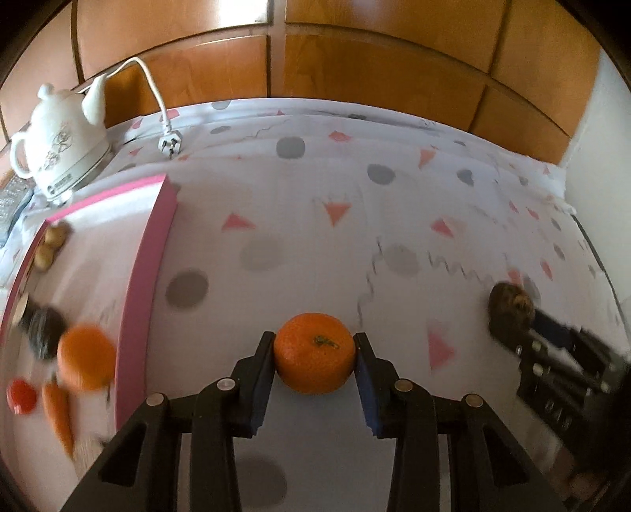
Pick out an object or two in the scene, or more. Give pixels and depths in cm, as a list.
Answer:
- mandarin (314,353): 9.4 cm
- patterned worktop (300,221): 18.6 cm

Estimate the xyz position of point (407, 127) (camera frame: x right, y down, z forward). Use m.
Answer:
(0.156, -0.245, 0.329)

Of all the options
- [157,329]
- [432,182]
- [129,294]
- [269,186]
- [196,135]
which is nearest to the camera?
[129,294]

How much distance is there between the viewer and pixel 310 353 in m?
0.09

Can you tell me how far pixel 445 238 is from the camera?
0.20 m

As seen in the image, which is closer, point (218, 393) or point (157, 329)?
point (218, 393)

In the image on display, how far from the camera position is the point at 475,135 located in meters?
0.35

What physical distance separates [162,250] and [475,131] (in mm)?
551

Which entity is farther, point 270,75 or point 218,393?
point 270,75

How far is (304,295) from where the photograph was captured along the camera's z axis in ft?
0.49

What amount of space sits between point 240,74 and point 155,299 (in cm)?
35.5

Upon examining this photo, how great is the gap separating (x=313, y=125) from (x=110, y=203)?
267 mm

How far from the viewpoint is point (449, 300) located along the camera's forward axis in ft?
0.52

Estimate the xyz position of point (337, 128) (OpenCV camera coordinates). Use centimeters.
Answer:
(3.4, -20.2, 29.3)

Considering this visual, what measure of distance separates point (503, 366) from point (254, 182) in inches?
10.17

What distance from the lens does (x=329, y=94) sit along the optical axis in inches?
12.33

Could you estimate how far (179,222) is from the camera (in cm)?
17.2

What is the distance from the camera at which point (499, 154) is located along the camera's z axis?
34.1 centimetres
